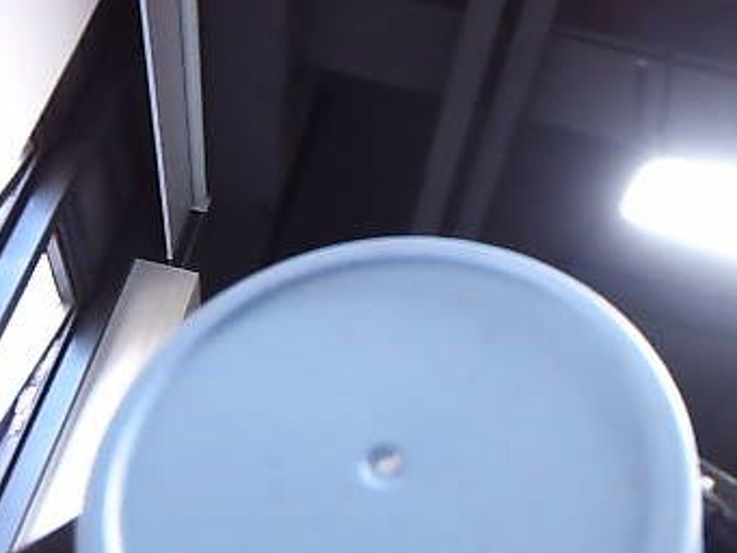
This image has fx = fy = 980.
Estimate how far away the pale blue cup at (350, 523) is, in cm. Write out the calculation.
Real span ≈ 5.8 cm
Edges: (76, 523), (703, 523)
Span in pixels = 703 − 76 = 627 px
Depth = focal length × real span ÷ span in pixels = 980 × 5.8 ÷ 627 = 9.1 cm
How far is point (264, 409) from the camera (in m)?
0.098
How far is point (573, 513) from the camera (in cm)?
8.8
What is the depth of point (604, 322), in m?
0.102
